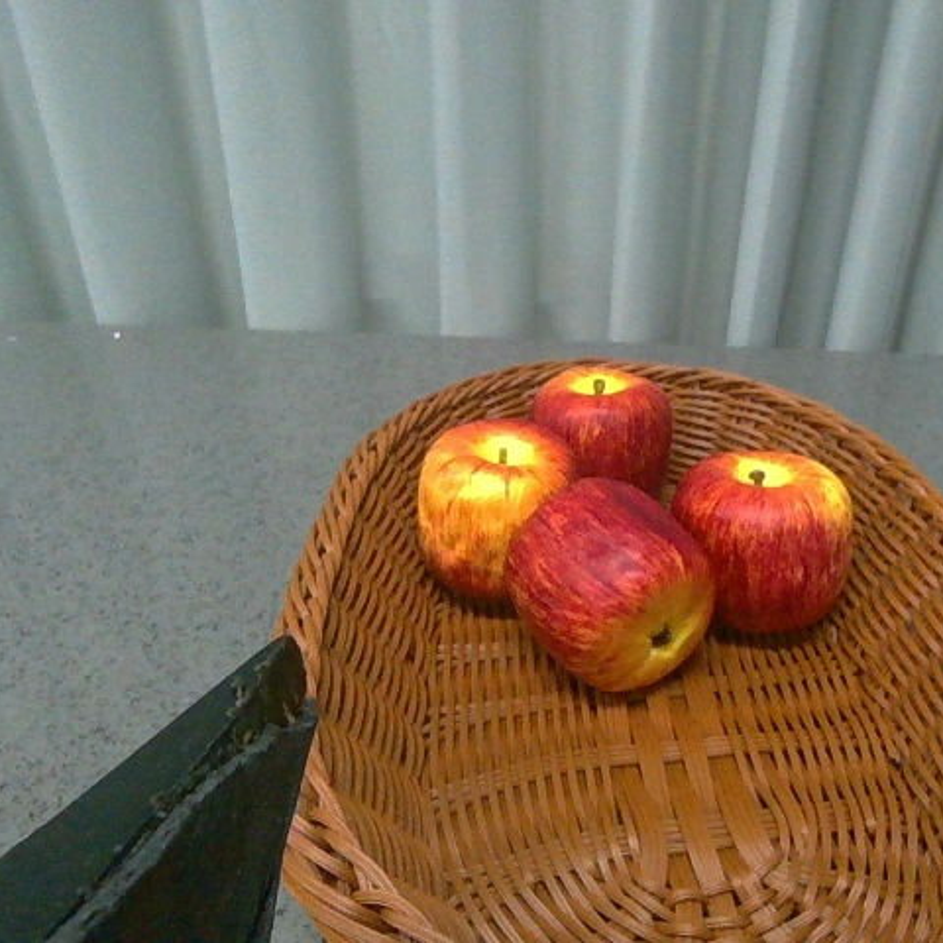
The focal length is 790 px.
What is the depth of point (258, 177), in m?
0.596
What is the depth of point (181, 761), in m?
0.074
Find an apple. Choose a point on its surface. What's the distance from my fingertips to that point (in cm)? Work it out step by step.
Where the fingertips would meet: pixel (619, 648), depth: about 10.2 cm
Apple: pixel (613, 590), depth: about 25.2 cm
Ahead = object depth - fingertip depth = 25.2 - 10.2 = 15.0 cm
Right of the fingertips: about 1.1 cm
Down from the fingertips: about 1.3 cm
Total distance = sqrt(ahead^2 + right^2 + down^2) = sqrt(15.0^2 + 1.1^2 + 1.3^2) = 15.1 cm
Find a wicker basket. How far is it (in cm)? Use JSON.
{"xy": [778, 794], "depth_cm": 25.1}
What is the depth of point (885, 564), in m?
0.311
